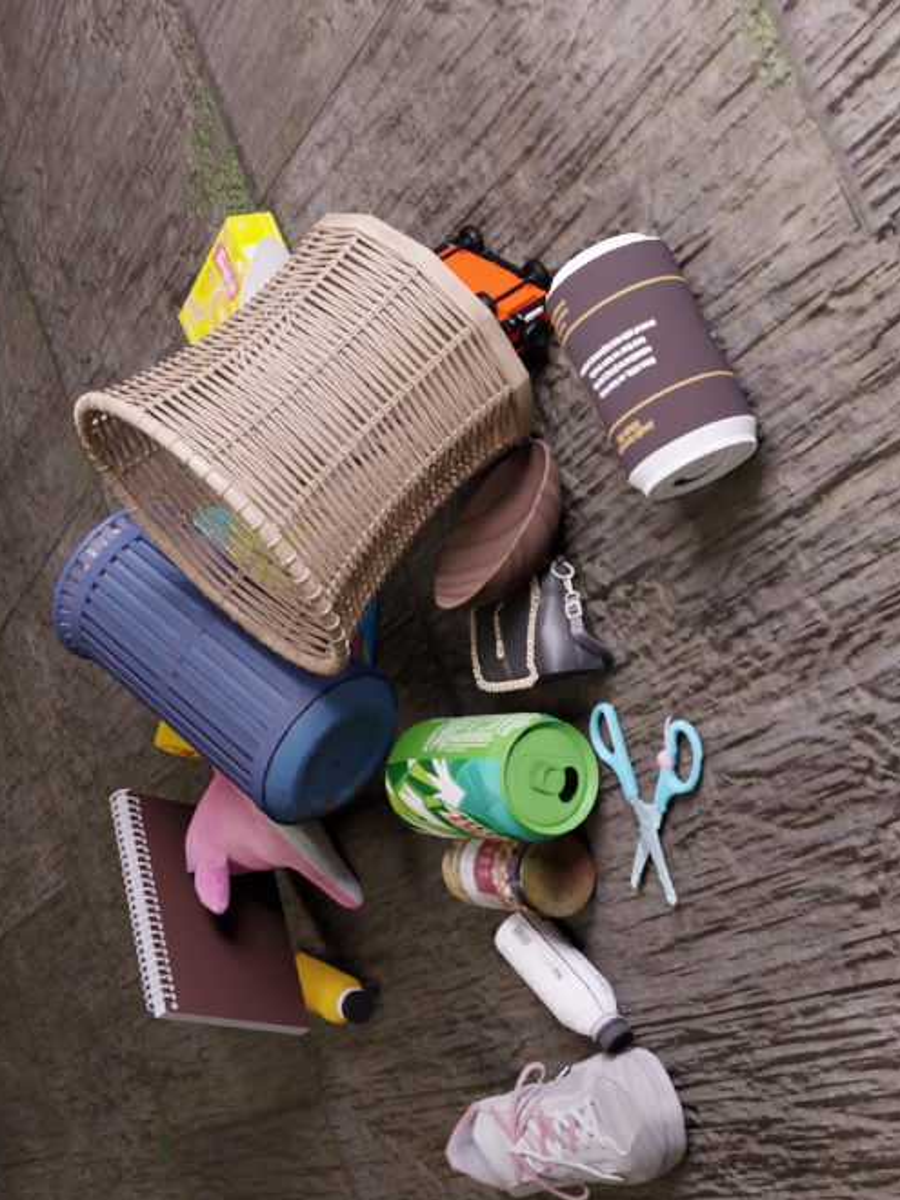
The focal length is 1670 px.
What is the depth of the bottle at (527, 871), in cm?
114.1
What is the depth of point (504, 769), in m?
1.075
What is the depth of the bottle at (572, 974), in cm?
113.2
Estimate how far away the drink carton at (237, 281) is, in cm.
131.5
